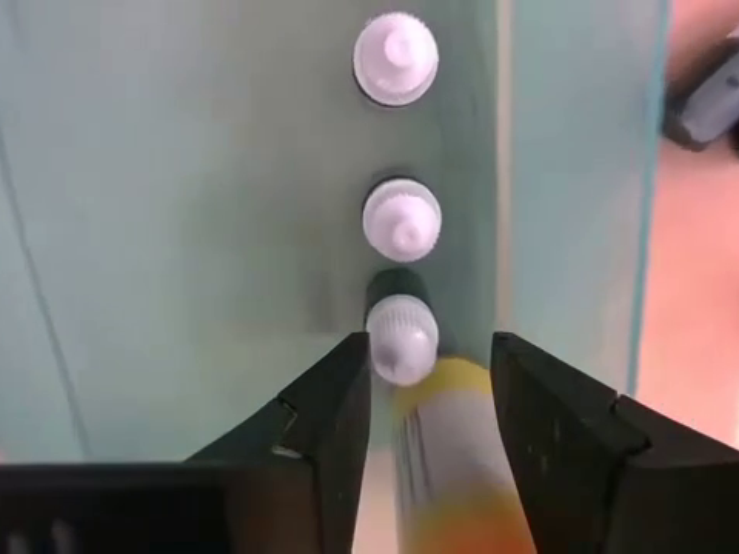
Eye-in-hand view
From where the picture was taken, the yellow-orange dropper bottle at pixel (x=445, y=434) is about twelve centimetres away.
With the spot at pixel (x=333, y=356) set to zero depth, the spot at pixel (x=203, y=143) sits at five centimetres.
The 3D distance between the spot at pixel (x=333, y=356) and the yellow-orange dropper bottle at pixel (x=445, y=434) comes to four centimetres.
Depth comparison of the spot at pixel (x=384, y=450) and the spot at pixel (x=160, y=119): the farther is the spot at pixel (x=384, y=450).
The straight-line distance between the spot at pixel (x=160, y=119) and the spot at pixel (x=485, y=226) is nine centimetres.
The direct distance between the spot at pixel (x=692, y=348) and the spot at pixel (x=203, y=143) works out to sixteen centimetres.
